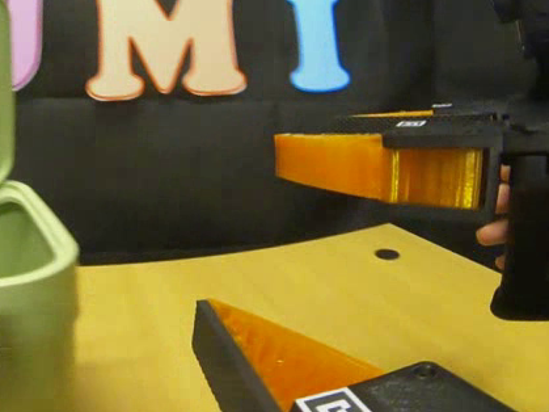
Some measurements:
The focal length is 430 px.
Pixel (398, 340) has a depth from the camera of 21.9 in.
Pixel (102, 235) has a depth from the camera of 31.5 in.
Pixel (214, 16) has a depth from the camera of 30.0 in.
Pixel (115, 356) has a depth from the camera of 18.2 in.
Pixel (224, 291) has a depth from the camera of 25.6 in.
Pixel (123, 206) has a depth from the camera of 31.4 in.
